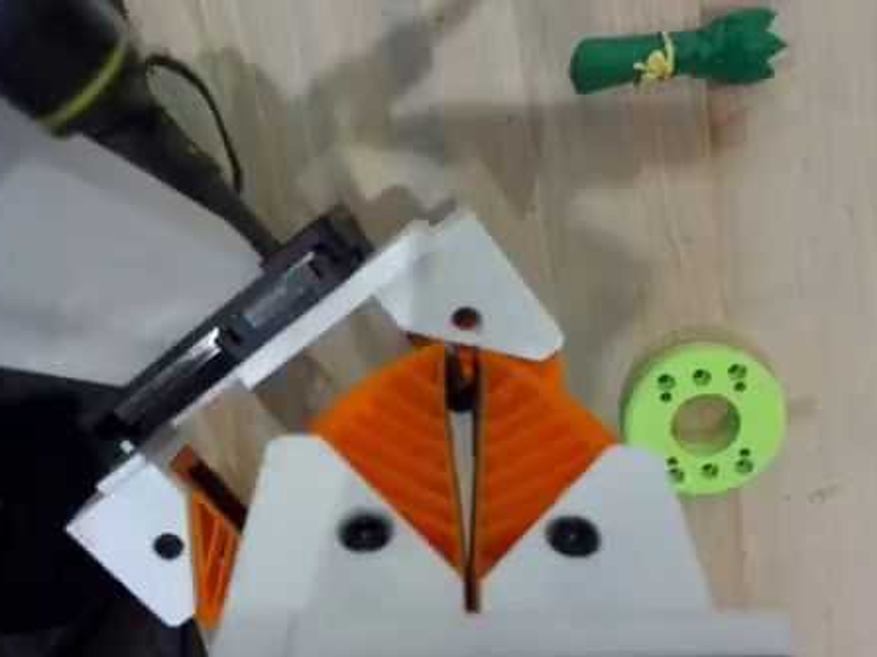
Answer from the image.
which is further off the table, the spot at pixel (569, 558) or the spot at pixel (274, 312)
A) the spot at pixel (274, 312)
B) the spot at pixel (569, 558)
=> B
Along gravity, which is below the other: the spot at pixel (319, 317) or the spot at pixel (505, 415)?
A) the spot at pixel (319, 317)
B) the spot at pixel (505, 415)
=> A
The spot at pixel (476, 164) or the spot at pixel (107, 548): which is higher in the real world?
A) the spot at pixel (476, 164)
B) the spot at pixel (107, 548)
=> B
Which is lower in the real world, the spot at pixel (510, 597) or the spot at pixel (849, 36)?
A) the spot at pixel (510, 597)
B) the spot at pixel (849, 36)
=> B
